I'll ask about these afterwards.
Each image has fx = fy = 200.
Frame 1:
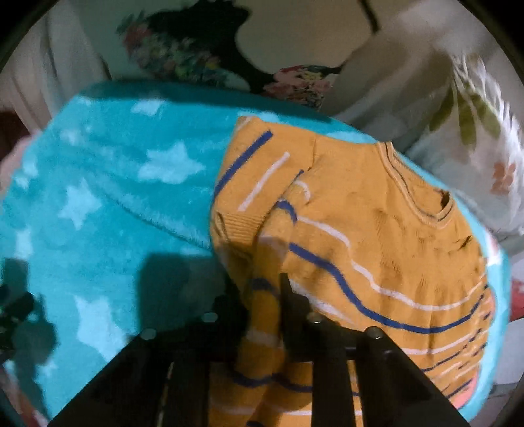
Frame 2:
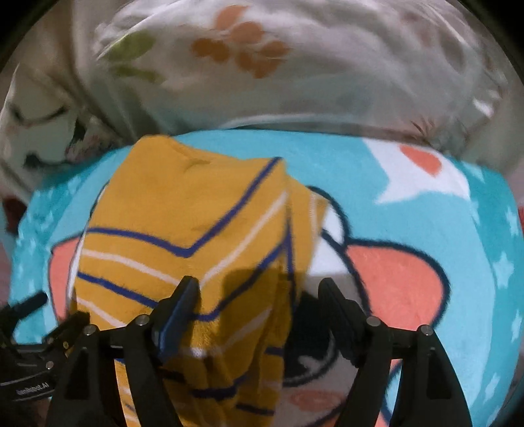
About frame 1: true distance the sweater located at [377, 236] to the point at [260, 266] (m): 0.095
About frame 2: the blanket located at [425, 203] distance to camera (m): 0.147
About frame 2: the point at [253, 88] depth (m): 0.161
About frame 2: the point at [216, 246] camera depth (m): 0.107
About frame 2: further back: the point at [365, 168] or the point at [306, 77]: point at [365, 168]
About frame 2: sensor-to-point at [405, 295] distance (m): 0.124
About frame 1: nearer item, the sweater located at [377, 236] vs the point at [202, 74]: sweater located at [377, 236]
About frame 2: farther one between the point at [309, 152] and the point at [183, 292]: point at [309, 152]
